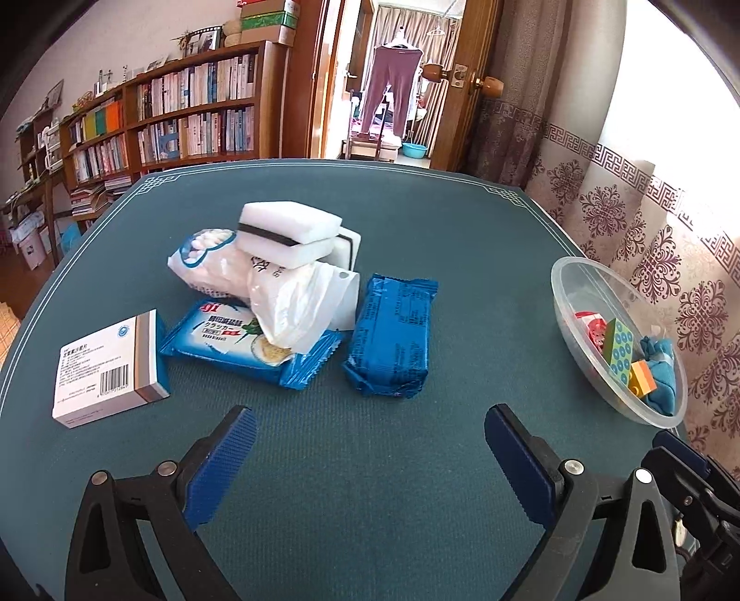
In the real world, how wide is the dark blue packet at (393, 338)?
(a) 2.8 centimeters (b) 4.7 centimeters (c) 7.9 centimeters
b

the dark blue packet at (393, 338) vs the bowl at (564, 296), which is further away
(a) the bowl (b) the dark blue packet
a

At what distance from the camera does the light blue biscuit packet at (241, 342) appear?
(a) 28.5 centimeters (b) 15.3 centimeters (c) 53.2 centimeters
b

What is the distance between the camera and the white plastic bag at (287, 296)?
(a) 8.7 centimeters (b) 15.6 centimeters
b

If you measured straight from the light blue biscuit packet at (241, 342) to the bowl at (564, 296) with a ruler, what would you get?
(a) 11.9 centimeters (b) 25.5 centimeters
b

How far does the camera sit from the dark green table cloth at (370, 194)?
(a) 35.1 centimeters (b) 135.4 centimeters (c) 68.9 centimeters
a

